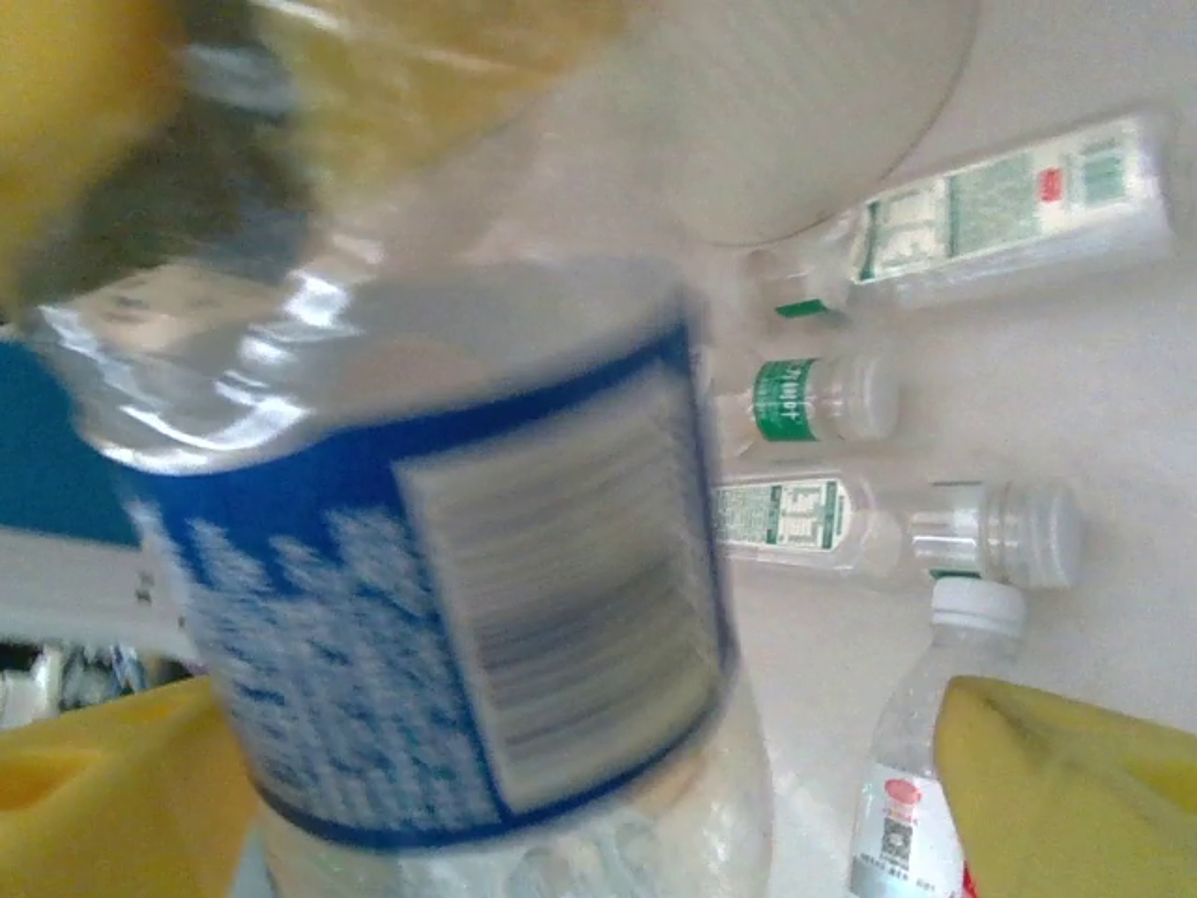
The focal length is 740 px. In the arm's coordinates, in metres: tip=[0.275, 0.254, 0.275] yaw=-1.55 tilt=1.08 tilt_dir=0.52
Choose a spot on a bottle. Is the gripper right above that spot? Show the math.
Bottle: pixel (908, 852)
Going straight down, the gripper lands at: (1078, 752)
Error right in the picture: about -0.045 m
Error up in the picture: about -0.032 m
Picture right, in the arm's axes = (cos(yaw), sin(yaw)) = (cos(-1.55), sin(-1.55)) = (0.021, -1.000)
Picture up, in the arm's axes = (-sin(yaw), cos(yaw)) = (1.000, 0.021)
Move = error right * picture right + error up * picture up = -0.045 * (0.021, -1.000) + (-0.032) * (1.000, 0.021) = (-0.033, 0.044) m
Target = tip + move = (0.275, 0.254) + (-0.033, 0.044) = (0.242, 0.298) m
Length of the move = sqrt((-0.033)^2 + 0.044^2) = 0.055 m
Lined up (within 0.02 m)? 0.055 >= 0.02, so no
